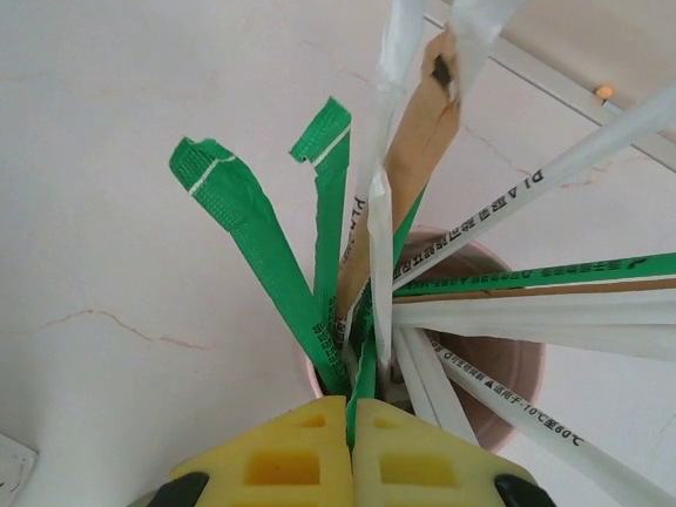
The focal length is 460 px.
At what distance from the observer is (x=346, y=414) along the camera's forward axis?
8.2 centimetres

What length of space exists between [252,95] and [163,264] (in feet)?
0.412

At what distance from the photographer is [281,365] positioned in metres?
0.276

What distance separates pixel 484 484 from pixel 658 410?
32.4 centimetres

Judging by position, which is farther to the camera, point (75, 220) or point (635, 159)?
point (635, 159)

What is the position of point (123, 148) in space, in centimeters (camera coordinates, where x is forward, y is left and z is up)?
(28.9, 13.4, 6.6)

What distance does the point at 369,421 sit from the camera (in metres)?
0.080

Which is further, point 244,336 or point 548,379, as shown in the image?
point 548,379

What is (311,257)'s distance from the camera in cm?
29.1

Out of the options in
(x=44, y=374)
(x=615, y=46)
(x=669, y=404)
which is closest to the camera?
(x=44, y=374)

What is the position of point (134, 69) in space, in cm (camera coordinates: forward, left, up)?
(30.1, 13.2, 11.9)

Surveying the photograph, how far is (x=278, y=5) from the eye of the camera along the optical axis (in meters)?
0.326

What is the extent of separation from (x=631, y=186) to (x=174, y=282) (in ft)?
1.082

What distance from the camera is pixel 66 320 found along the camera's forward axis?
264mm

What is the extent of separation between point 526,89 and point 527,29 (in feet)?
0.165

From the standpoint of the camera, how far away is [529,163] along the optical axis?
1.079 feet

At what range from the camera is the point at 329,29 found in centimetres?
32.8
